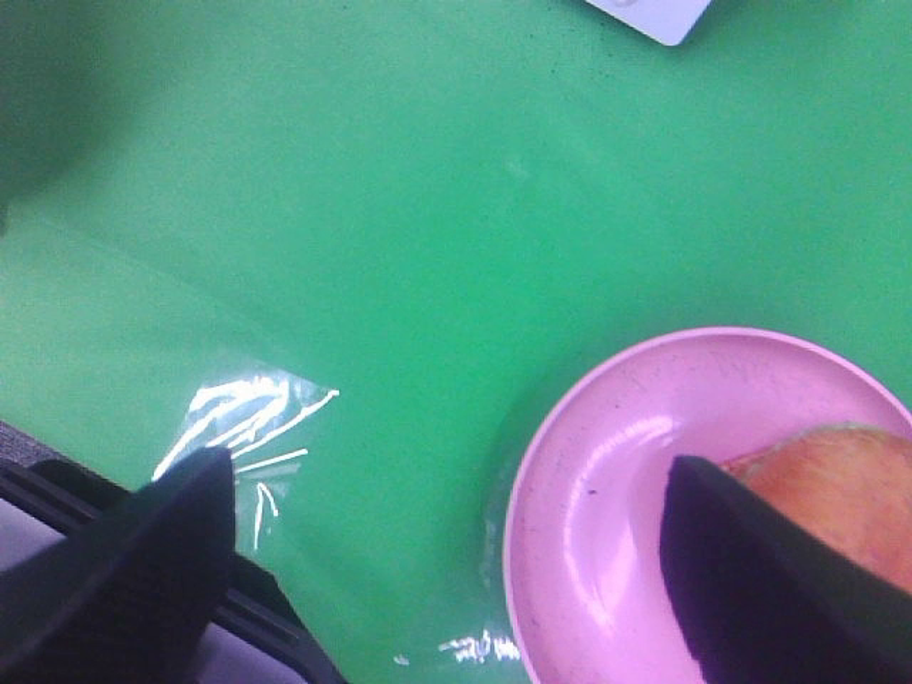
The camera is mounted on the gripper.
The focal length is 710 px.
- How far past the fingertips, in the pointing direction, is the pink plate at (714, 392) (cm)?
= 20.6
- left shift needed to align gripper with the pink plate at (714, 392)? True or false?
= False.
